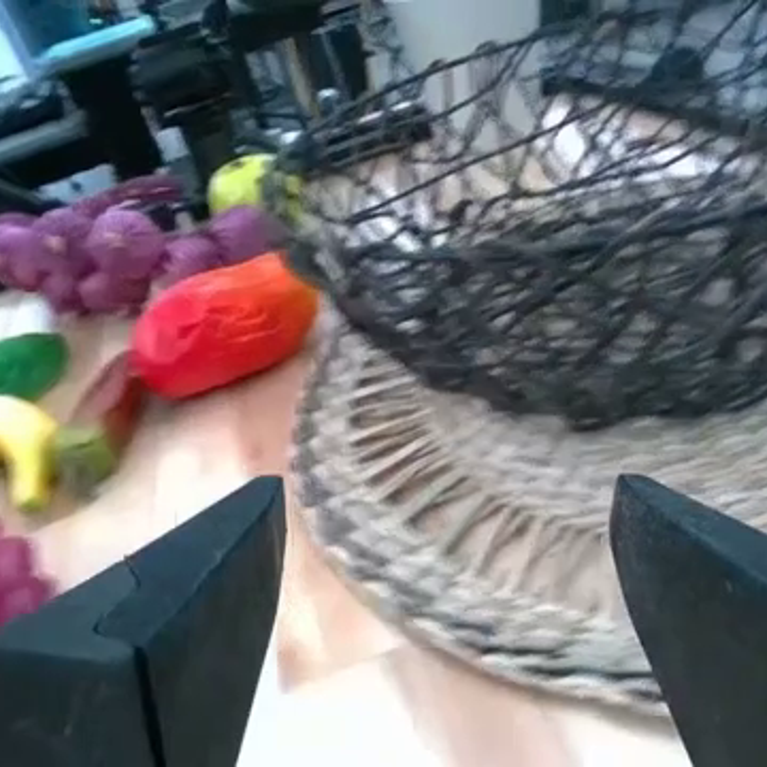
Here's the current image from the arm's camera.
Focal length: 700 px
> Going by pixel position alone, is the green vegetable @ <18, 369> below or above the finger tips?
Above.
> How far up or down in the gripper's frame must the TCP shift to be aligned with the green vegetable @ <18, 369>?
9.7 cm down.
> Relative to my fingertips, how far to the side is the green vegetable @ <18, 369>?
25.9 cm to the left.
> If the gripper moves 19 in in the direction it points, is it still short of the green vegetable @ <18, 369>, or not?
No.
